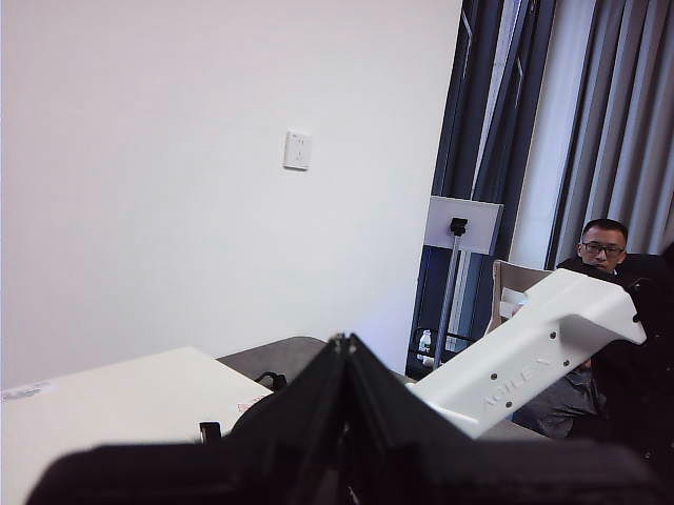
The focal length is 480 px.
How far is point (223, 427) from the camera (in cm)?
49.3
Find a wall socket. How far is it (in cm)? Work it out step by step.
Position in the image: (297, 150)
Endpoints: (295, 169), (300, 133)
Size in the image = sqrt((300 - 295)^2 + (169 - 133)^2) = 36 px
Real size ≈ 9.2 cm
Depth = focal length * real size / size in the image = 480 * 9.2 / 36 = 122.7 cm
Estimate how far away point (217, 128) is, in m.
1.01
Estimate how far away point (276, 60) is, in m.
1.10
